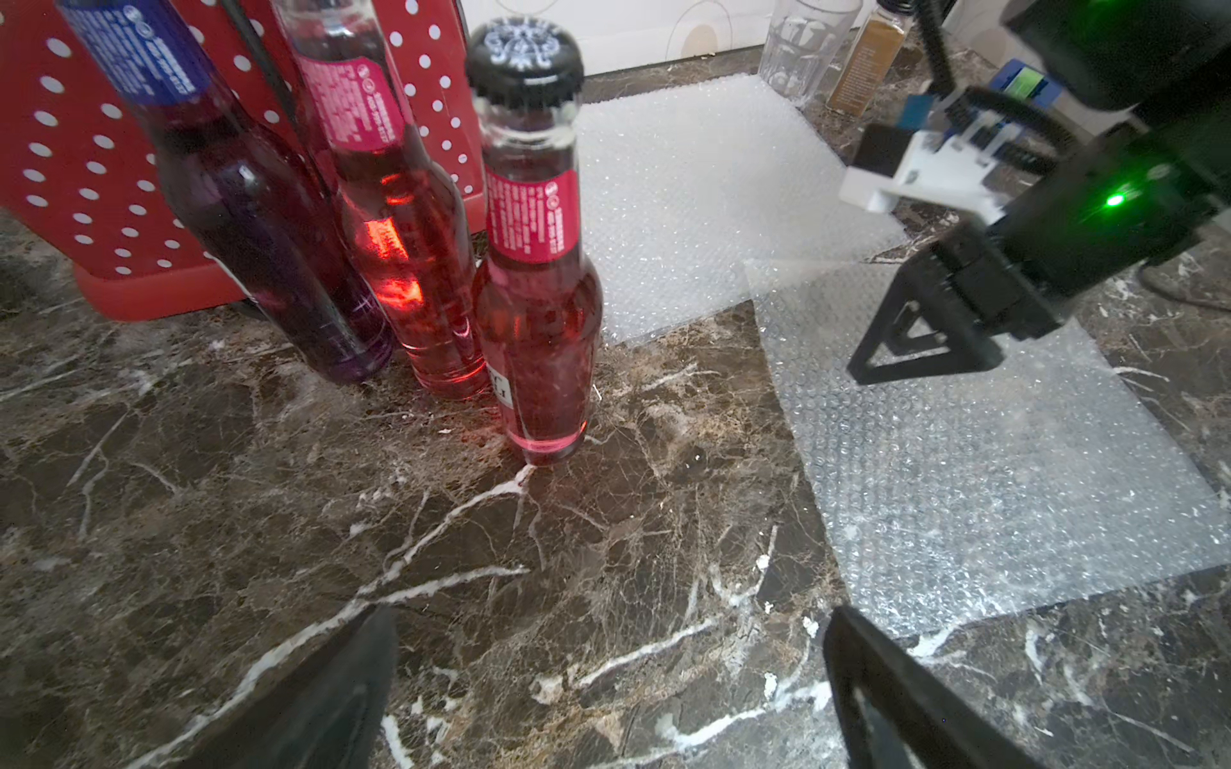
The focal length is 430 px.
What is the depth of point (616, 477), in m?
0.276
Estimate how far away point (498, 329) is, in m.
0.163
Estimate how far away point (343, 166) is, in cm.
15.6
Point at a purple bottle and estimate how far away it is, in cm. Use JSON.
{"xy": [265, 220], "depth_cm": 18.4}
